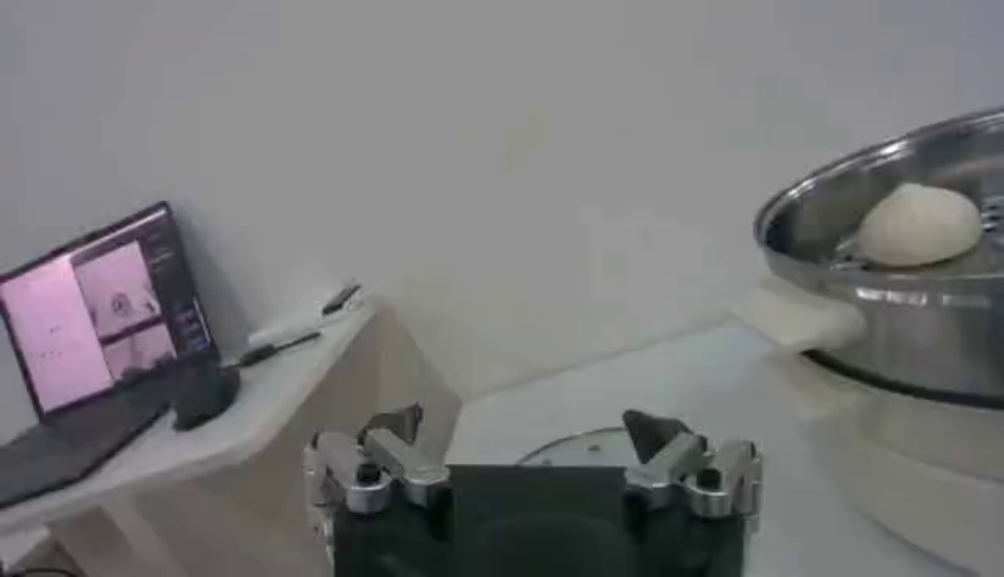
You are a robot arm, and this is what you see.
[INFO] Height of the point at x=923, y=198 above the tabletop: 194 mm
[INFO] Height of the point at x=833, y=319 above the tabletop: 199 mm
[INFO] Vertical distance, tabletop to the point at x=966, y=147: 199 mm
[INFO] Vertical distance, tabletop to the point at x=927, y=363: 174 mm
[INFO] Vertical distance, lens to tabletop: 379 mm
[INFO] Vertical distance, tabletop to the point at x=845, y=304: 203 mm
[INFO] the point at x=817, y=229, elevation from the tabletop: 179 mm
